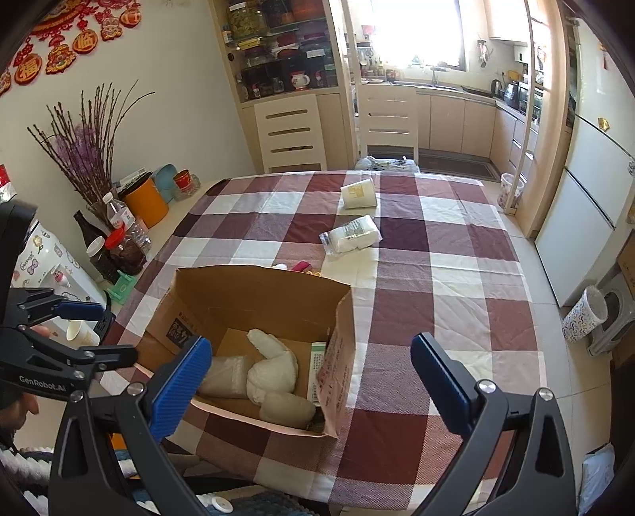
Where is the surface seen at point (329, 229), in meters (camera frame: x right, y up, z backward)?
(0.041, 0.086, -0.558)

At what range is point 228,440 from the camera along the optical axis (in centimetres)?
28.3

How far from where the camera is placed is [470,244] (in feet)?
1.498

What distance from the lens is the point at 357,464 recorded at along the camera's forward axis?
9.67 inches

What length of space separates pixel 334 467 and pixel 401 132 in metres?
1.593

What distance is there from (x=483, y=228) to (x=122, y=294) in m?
0.959

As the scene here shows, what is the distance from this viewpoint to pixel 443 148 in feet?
6.983

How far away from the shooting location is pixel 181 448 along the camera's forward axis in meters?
0.268

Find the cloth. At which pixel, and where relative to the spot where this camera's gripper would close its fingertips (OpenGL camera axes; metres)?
[437, 286], offset (0.230, 0.001, -0.280)

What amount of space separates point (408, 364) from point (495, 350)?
0.524 feet

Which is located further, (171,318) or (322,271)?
(322,271)

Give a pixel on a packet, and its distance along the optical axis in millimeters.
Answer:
(353, 236), 482 millimeters

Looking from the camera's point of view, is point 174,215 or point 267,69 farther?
point 267,69

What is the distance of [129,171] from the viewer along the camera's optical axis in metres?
0.671

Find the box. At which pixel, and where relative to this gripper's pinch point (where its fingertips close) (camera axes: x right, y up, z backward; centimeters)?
(254,294), offset (-7.6, 0.1, -18.4)

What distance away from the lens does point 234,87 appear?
113.2cm

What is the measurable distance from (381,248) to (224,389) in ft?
1.288

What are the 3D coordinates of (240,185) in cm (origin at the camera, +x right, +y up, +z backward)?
(-24.8, 28.4, -79.3)

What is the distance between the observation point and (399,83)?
2031mm

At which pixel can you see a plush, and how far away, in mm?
(274, 371), 306 mm

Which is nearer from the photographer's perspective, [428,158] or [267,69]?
[267,69]
